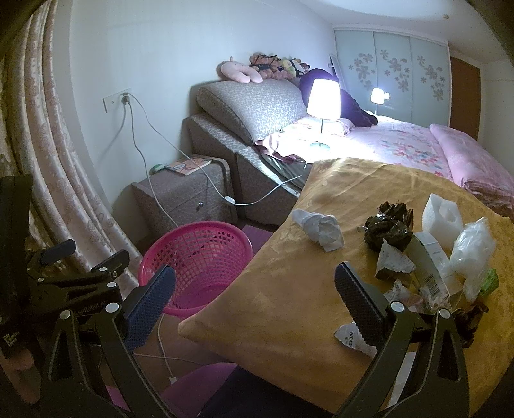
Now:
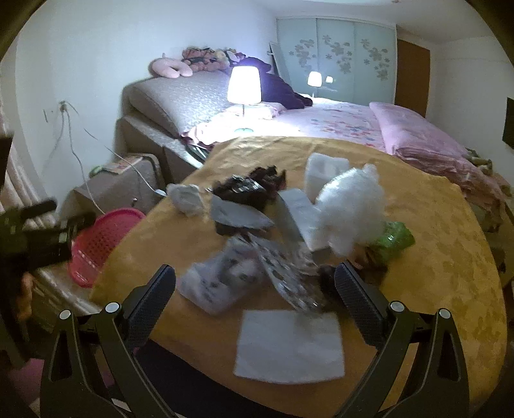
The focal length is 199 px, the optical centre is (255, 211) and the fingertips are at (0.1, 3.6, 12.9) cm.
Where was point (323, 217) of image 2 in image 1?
[461, 267]
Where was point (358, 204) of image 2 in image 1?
[486, 258]
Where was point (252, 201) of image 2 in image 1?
[399, 243]
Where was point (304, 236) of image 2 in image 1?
[444, 282]
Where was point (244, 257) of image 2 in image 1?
[409, 304]
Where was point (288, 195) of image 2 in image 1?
[423, 238]
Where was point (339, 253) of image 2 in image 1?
[469, 299]
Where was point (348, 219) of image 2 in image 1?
[479, 270]
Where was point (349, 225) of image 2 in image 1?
[479, 276]
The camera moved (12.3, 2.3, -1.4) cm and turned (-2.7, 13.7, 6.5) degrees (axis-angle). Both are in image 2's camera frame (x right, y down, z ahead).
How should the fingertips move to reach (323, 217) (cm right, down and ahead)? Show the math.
Match in image 1: (461, 267)
Lens distortion: too large to triangulate
Depth by eye ≈ 17.6 cm
Right of the camera ≈ 6.2 cm
Down from the camera ≈ 0.6 cm
From the fingertips = (right, down, depth) − fingertips = (6.2, 0.6, 17.6) − (0.1, 3.6, 12.9) = (6.1, -3.0, 4.7) cm
Between the fingers? no
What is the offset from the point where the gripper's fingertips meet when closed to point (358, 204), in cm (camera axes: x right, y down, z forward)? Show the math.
Match in image 1: (486, 258)
Lens distortion: too large to triangulate
Depth by eye ≈ 16.2 cm
Right of the camera ≈ 9.3 cm
Down from the camera ≈ -0.6 cm
From the fingertips = (right, down, depth) − fingertips = (9.3, -0.6, 16.2) − (0.1, 3.6, 12.9) = (9.2, -4.2, 3.3) cm
Between the fingers? no
